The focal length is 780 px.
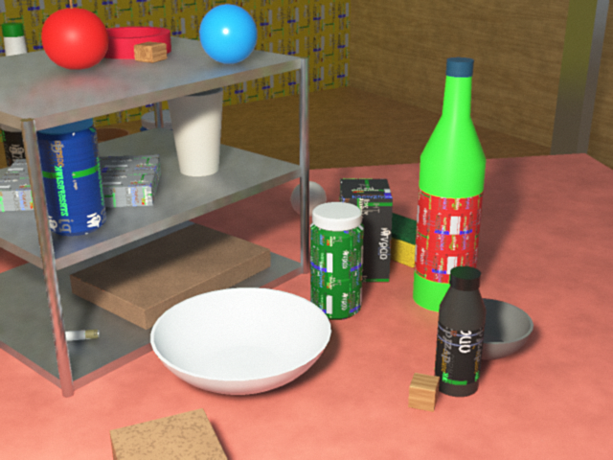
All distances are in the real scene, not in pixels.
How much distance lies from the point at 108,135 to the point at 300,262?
459 millimetres

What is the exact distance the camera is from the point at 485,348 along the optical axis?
32.24 inches

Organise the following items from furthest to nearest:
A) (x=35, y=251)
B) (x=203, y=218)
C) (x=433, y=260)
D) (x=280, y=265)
(x=203, y=218) → (x=280, y=265) → (x=433, y=260) → (x=35, y=251)

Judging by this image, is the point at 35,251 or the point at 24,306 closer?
the point at 35,251

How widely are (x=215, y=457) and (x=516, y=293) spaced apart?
1.651 ft

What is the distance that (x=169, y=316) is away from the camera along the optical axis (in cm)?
85.6

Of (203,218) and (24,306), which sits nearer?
(24,306)

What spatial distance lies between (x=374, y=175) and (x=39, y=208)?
80.0cm

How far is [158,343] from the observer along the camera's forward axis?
815mm

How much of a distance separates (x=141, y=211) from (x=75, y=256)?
11.6 cm

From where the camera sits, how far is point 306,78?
94.5 centimetres

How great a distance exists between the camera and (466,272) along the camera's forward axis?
29.91 inches

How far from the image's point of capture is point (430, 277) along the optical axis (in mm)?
940

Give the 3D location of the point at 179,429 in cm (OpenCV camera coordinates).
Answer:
(-11.1, 17.5, 67.9)

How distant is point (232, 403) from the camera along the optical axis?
782 millimetres

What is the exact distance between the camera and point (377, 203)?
982mm

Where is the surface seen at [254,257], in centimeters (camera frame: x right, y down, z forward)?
(-6.8, 3.6, 101.2)

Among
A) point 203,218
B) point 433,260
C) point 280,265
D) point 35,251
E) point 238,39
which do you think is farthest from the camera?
point 203,218

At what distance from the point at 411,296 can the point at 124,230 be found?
38.0 centimetres

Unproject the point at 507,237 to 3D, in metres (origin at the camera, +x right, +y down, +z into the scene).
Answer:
(0.300, 0.011, 1.160)

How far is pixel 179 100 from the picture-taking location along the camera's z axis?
3.013 feet

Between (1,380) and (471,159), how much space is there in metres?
0.567
